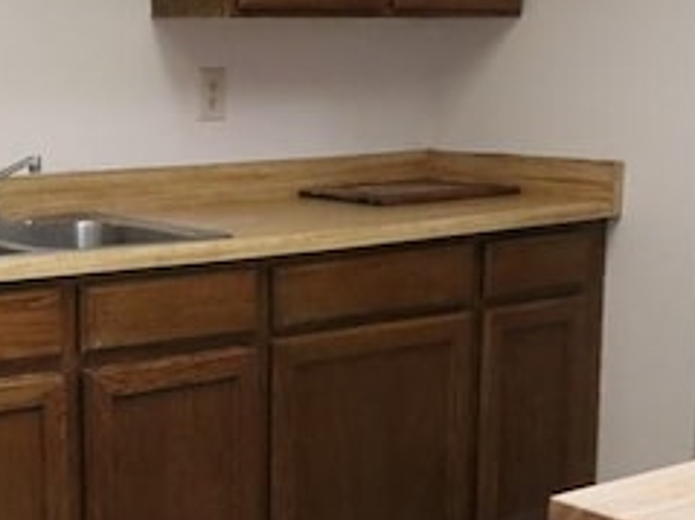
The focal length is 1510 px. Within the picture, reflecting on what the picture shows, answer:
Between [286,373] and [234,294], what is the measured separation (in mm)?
219

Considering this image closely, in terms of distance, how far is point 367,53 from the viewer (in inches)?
154

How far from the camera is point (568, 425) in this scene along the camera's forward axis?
11.9ft

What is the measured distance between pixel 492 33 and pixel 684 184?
0.68m

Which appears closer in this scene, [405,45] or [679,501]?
[679,501]

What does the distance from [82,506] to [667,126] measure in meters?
1.61

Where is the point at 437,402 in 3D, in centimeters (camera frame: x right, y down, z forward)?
(19, 31, 333)

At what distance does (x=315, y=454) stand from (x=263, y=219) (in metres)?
0.53

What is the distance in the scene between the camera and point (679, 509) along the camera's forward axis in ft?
4.10

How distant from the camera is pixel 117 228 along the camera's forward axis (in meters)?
3.20

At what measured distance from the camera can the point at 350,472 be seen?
10.5 feet

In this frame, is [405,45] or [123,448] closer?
[123,448]

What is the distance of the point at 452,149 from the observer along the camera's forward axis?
403 centimetres

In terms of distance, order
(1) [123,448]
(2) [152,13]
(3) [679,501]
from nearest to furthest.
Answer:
1. (3) [679,501]
2. (1) [123,448]
3. (2) [152,13]

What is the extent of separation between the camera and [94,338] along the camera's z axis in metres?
2.71

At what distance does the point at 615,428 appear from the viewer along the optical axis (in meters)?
3.67

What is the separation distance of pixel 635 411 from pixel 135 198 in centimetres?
126

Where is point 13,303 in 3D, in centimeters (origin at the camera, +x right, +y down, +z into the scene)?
(-58, 8, 258)

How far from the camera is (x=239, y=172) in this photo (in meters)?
3.66

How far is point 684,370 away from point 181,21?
4.58ft

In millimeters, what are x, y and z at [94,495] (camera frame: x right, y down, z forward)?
(-466, 436, 2751)

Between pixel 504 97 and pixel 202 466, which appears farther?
pixel 504 97

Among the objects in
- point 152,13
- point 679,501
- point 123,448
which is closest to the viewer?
point 679,501
